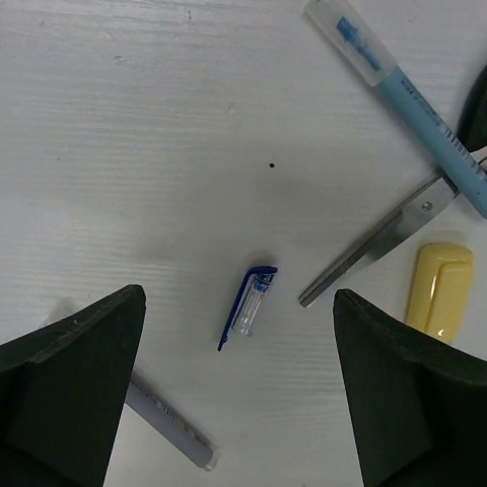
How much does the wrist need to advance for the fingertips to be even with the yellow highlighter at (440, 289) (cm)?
1.8 centimetres forward.

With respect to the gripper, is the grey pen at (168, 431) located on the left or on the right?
Left.

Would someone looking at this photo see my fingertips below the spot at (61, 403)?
No.

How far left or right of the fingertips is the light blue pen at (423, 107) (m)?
Probably 0.069 metres to the right.

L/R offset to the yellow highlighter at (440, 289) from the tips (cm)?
From here, 9.1 centimetres to the right.

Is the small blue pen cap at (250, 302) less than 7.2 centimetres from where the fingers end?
Yes.

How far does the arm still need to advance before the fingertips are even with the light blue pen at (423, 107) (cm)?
5.4 centimetres or so.

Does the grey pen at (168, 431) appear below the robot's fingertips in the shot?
Yes.

